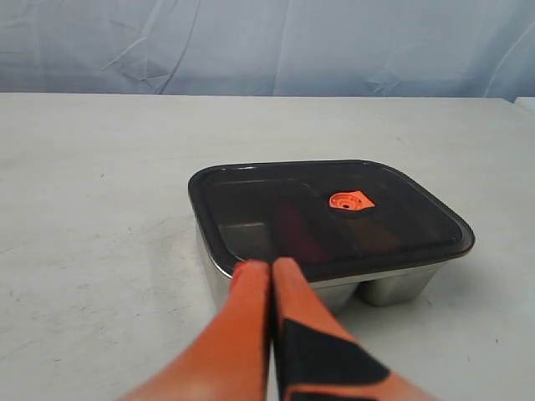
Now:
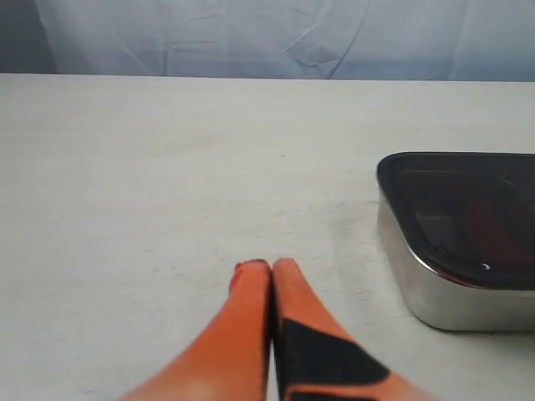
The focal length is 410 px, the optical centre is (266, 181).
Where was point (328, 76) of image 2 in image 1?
[160, 91]
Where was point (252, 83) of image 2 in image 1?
[73, 98]
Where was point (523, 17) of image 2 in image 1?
[329, 41]
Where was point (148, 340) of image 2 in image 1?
out of view
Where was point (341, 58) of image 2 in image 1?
[171, 72]
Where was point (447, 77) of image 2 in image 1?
[273, 92]
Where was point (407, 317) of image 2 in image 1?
hidden
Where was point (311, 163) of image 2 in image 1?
[134, 181]
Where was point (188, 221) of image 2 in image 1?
out of view
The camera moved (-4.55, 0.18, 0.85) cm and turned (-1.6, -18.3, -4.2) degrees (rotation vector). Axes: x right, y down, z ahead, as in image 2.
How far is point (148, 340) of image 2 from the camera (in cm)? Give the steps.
Match in image 1: out of view, so can't triangulate
Depth ≈ 28.1 cm
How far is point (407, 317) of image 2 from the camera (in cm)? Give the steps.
Match in image 1: hidden, so can't triangulate
Depth ≈ 30.5 cm
